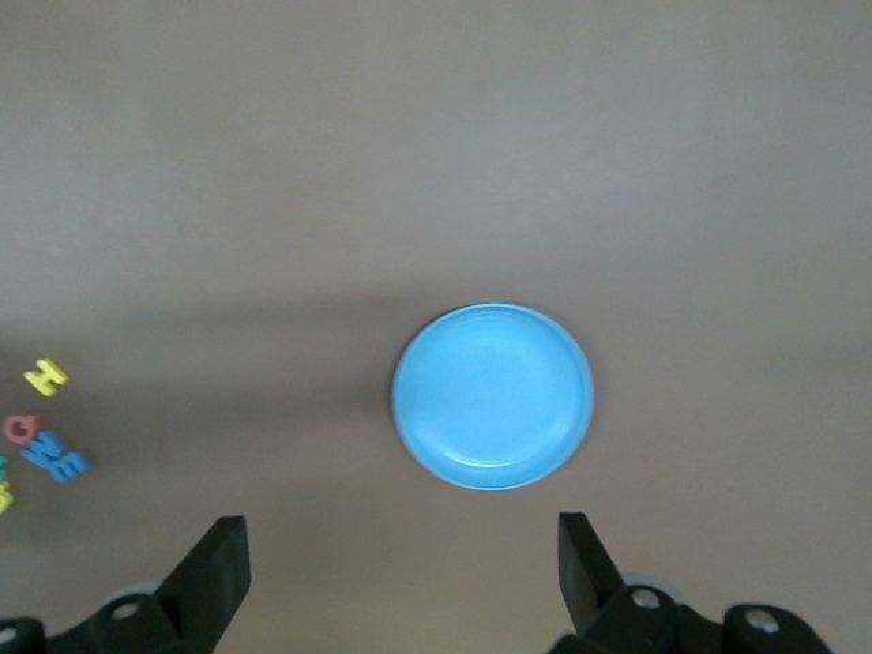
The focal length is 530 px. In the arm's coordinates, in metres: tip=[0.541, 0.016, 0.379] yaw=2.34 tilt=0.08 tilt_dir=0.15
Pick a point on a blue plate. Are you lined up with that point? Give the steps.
Blue plate: pixel (492, 395)
Where the gripper would land: (440, 324)
Error right in the picture ≈ 0.052 m
Error up in the picture ≈ -0.078 m
Picture right, in the arm's axes = (cos(yaw), sin(yaw)) = (cos(2.34), sin(2.34)) = (-0.696, 0.718)
Picture up, in the arm's axes = (-sin(yaw), cos(yaw)) = (-0.718, -0.696)
Move = error right × picture right + error up × picture up = 0.052 × (-0.696, 0.718) + (-0.078) × (-0.718, -0.696) = (0.020, 0.092) m
New position = tip + move = (0.541, 0.016) + (0.020, 0.092) = (0.561, 0.108) m
Distance to move = √(0.020² + 0.092²) = 0.094 m
Lined up (within 0.02 m)? 0.094 ≥ 0.02, so no
